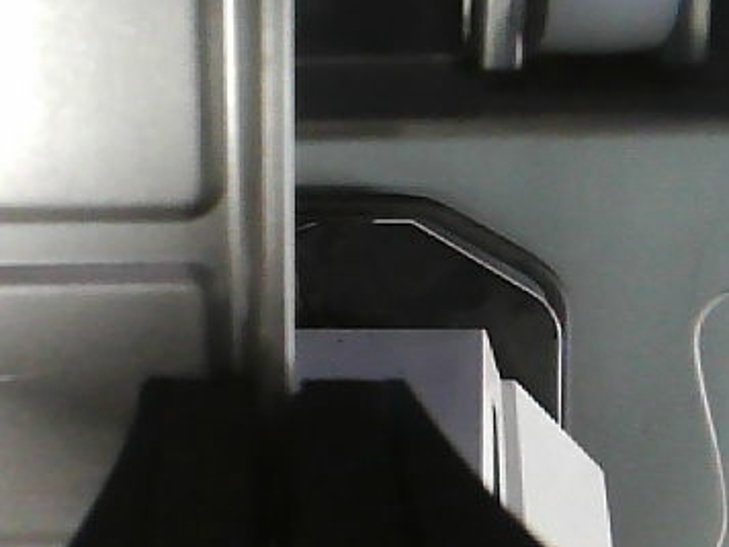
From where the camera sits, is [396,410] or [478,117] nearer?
[396,410]

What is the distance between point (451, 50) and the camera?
21.9cm

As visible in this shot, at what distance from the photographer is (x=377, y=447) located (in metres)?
0.102

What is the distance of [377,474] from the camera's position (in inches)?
3.88

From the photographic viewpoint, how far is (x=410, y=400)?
112 millimetres

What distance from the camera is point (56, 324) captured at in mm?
130

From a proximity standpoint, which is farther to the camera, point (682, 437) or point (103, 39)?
point (682, 437)

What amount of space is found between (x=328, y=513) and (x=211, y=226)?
44mm

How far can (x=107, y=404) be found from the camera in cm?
13.4

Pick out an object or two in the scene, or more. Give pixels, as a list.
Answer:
- thin pale wire [715, 429]

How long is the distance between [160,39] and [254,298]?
0.033 m

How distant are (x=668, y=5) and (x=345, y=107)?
2.58 inches

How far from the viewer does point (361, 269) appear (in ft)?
2.716

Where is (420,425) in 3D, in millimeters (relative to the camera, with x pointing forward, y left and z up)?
(106, -6, -15)

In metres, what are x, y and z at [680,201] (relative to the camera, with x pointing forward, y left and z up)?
(0.941, -0.280, 0.066)

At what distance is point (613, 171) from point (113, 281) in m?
0.843

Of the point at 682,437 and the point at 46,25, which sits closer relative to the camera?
the point at 46,25

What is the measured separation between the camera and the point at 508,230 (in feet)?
3.078
